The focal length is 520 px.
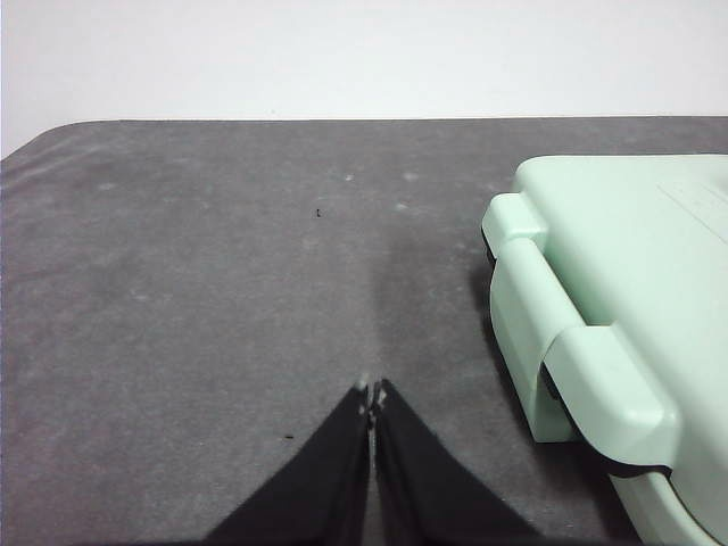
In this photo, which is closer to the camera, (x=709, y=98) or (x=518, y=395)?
(x=518, y=395)

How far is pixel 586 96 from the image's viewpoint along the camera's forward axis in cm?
70.3

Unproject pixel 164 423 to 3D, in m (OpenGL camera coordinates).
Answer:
(-0.105, -0.076, -0.263)

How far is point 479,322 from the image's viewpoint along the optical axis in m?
0.33

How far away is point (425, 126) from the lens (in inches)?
26.32

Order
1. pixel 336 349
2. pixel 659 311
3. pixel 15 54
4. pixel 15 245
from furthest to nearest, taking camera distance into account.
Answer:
pixel 15 54
pixel 15 245
pixel 336 349
pixel 659 311

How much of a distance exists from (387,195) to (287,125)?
9.65 inches

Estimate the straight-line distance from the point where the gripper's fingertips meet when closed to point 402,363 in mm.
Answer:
180

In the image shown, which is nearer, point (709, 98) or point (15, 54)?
point (15, 54)

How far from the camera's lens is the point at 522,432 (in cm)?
26.0

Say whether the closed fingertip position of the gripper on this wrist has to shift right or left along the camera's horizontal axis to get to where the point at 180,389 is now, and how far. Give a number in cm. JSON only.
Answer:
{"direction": "left", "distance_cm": 10.6}

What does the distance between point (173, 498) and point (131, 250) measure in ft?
0.76

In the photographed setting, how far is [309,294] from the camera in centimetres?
35.8

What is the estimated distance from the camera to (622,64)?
0.68 metres

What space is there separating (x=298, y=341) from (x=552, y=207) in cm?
16.6

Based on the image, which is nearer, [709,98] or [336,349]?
[336,349]

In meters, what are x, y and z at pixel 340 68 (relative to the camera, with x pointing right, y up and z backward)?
(-0.041, 0.261, -0.660)

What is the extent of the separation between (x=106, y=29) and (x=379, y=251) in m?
0.47

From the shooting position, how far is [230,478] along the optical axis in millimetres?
237

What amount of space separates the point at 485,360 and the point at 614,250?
102 mm

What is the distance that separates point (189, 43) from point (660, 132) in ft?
1.94

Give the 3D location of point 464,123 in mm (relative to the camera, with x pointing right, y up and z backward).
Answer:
(121, 198, -683)

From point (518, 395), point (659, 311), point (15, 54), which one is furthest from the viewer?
point (15, 54)

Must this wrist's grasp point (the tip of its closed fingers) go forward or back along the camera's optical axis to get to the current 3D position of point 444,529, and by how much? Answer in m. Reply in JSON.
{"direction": "back", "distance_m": 0.056}

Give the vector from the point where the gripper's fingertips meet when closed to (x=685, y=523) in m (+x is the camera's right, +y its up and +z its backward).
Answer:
(0.097, -0.049, -0.038)

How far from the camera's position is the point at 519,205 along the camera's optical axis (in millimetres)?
295

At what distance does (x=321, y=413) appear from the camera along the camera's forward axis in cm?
27.0
